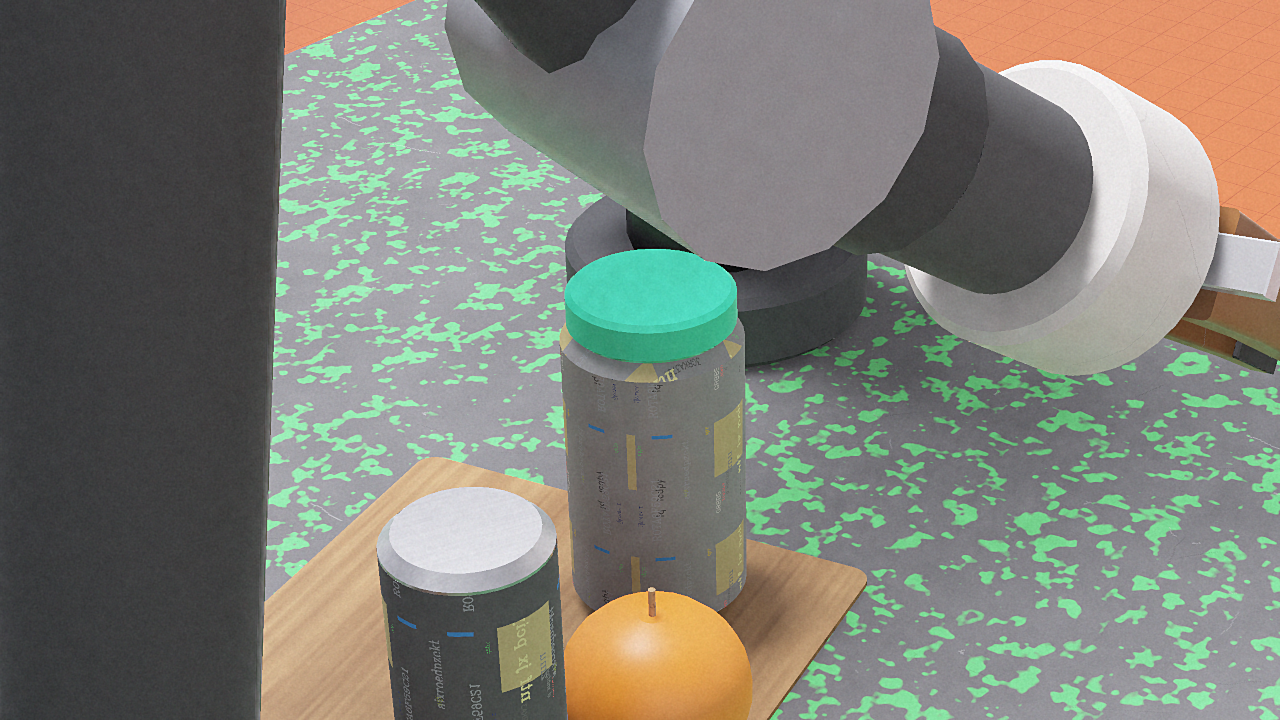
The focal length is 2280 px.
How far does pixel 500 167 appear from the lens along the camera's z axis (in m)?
1.203

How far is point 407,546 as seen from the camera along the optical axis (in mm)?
663

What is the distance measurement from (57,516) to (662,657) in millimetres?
336

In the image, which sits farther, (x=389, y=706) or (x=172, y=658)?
(x=389, y=706)

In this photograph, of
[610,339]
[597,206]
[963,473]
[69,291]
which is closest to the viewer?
[69,291]

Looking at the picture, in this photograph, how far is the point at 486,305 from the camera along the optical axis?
3.518ft

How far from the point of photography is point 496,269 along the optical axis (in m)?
1.103

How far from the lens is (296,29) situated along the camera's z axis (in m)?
3.312

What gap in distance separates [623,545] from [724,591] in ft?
0.152

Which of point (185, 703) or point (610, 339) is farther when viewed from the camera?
point (610, 339)

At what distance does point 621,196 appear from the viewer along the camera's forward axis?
461 mm

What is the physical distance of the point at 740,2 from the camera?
432 millimetres

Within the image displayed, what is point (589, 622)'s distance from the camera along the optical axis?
0.761m

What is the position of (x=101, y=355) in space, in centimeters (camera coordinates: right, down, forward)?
(-9.8, -0.1, 41.6)

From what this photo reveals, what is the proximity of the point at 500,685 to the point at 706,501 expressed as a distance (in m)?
0.169

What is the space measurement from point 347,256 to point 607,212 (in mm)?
137

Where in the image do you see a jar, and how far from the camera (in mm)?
[655, 428], 796 mm

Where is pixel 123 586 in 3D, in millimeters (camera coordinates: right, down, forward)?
(-99, 43, 438)
